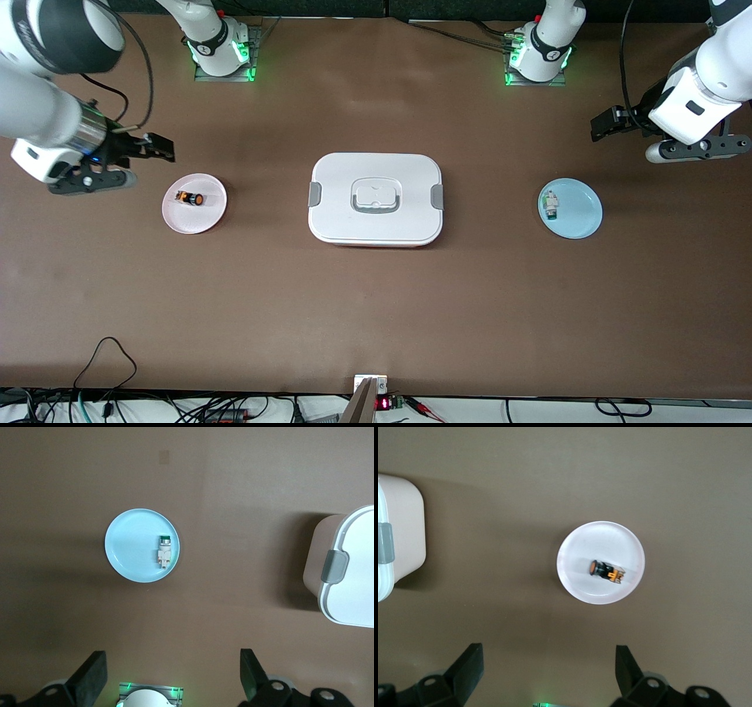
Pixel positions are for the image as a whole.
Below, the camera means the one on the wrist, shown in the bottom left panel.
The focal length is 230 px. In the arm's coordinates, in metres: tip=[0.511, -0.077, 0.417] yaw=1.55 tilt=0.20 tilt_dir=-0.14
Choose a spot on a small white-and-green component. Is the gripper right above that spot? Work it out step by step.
Small white-and-green component: pixel (164, 552)
Going straight down, the gripper lands at: (188, 546)
Error right in the image: about -0.059 m
Error up in the image: about -0.008 m
Image right, in the arm's axes = (cos(yaw), sin(yaw)) = (cos(1.55), sin(1.55)) = (0.021, 1.000)
Image up, in the arm's axes = (-sin(yaw), cos(yaw)) = (-1.000, 0.021)
Move = error right * image right + error up * image up = -0.059 * (0.021, 1.000) + (-0.008) * (-1.000, 0.021) = (0.007, -0.059) m
Target = tip + move = (0.511, -0.077) + (0.007, -0.059) = (0.518, -0.136) m
Length of the move = sqrt(0.007^2 + (-0.059)^2) = 0.059 m
Lined up (within 0.02 m)? 0.059 >= 0.02, so no
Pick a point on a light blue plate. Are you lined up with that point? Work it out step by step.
Light blue plate: pixel (131, 549)
Going straight down, the gripper lands at: (188, 546)
Error right in the image: about -0.144 m
Error up in the image: about -0.006 m
Image right, in the arm's axes = (cos(yaw), sin(yaw)) = (cos(1.55), sin(1.55)) = (0.021, 1.000)
Image up, in the arm's axes = (-sin(yaw), cos(yaw)) = (-1.000, 0.021)
Move = error right * image right + error up * image up = -0.144 * (0.021, 1.000) + (-0.006) * (-1.000, 0.021) = (0.003, -0.144) m
Target = tip + move = (0.511, -0.077) + (0.003, -0.144) = (0.514, -0.221) m
Length of the move = sqrt(0.003^2 + (-0.144)^2) = 0.144 m
Lined up (within 0.02 m)? 0.144 >= 0.02, so no
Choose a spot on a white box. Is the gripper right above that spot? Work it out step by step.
White box: pixel (351, 573)
Going straight down, the gripper lands at: (188, 546)
Error right in the image: about 0.316 m
Error up in the image: about -0.029 m
Image right, in the arm's axes = (cos(yaw), sin(yaw)) = (cos(1.55), sin(1.55)) = (0.021, 1.000)
Image up, in the arm's axes = (-sin(yaw), cos(yaw)) = (-1.000, 0.021)
Move = error right * image right + error up * image up = 0.316 * (0.021, 1.000) + (-0.029) * (-1.000, 0.021) = (0.036, 0.315) m
Target = tip + move = (0.511, -0.077) + (0.036, 0.315) = (0.547, 0.238) m
Length of the move = sqrt(0.036^2 + 0.315^2) = 0.317 m
Lined up (within 0.02 m)? 0.317 >= 0.02, so no
